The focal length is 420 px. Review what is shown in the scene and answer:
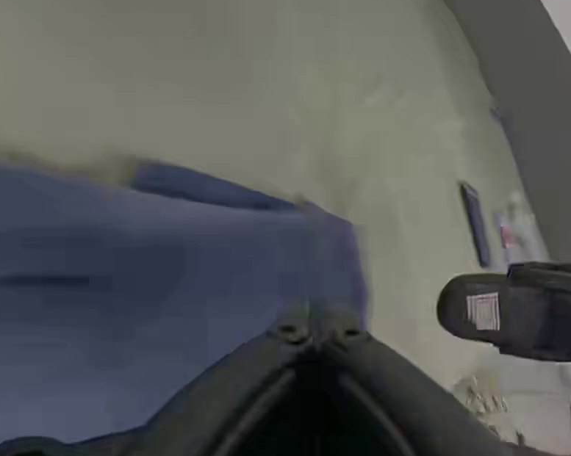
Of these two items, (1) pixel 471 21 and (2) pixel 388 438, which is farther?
(1) pixel 471 21

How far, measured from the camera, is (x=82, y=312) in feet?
0.56

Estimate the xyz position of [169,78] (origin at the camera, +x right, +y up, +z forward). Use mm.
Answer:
(-79, 96, 259)

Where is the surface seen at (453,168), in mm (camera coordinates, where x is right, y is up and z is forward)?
(283, 94, 662)

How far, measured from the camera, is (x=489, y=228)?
2.362ft

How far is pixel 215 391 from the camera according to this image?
81 mm

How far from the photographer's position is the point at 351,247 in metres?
0.36

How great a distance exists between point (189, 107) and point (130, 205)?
9.9 centimetres

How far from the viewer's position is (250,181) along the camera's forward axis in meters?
0.30

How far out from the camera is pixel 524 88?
3.213 ft

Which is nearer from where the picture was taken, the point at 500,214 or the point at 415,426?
the point at 415,426

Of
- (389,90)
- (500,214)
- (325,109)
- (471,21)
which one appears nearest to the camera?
(325,109)

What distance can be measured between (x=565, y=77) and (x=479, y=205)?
22.68 inches

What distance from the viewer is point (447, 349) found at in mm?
467

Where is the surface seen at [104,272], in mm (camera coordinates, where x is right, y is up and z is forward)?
(-83, -23, 185)

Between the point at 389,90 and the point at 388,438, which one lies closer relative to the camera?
the point at 388,438

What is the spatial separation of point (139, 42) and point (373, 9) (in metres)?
0.51

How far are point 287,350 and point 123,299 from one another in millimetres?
122

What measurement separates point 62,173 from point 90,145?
0.02 m

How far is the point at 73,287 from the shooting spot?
0.17 m

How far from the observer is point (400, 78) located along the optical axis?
1.987 feet

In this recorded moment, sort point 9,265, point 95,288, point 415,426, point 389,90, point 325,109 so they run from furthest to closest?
point 389,90, point 325,109, point 95,288, point 9,265, point 415,426

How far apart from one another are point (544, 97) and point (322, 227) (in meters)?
0.97
